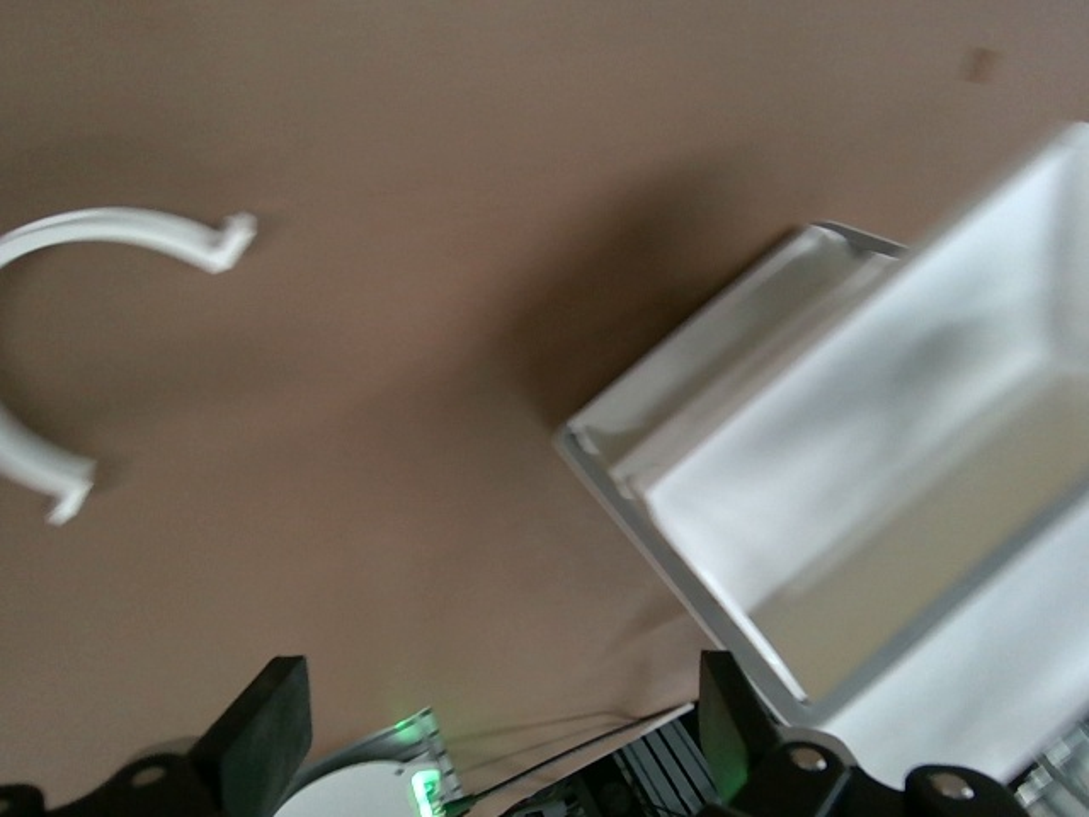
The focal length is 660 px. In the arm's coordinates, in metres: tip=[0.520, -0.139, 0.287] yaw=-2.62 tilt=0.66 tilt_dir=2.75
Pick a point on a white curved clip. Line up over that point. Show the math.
White curved clip: at (31, 460)
Where the gripper would land: (317, 275)
Error right in the image ≈ -0.167 m
Error up in the image ≈ -0.066 m
Image right, in the arm's axes = (cos(yaw), sin(yaw)) = (cos(-2.62), sin(-2.62)) = (-0.867, -0.498)
Image up, in the arm's axes = (-sin(yaw), cos(yaw)) = (0.498, -0.867)
Move = error right * image right + error up * image up = -0.167 * (-0.867, -0.498) + (-0.066) * (0.498, -0.867) = (0.112, 0.140) m
New position = tip + move = (0.520, -0.139) + (0.112, 0.140) = (0.632, 0.001) m
Length of the move = sqrt(0.112^2 + 0.140^2) = 0.179 m
Already lined up (within 0.02 m)? 0.179 >= 0.02, so no
